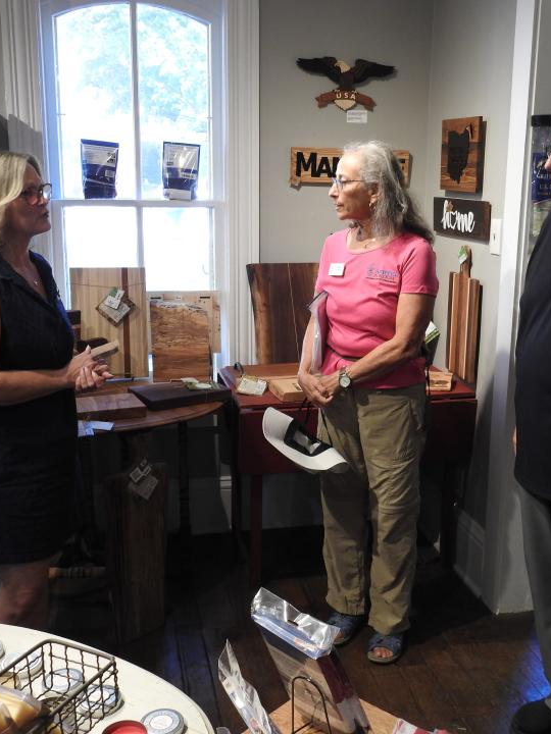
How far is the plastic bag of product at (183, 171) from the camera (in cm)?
345.7
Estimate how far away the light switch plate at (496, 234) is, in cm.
292.6
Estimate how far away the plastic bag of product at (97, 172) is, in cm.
336.9
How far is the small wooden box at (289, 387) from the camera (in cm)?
309.0
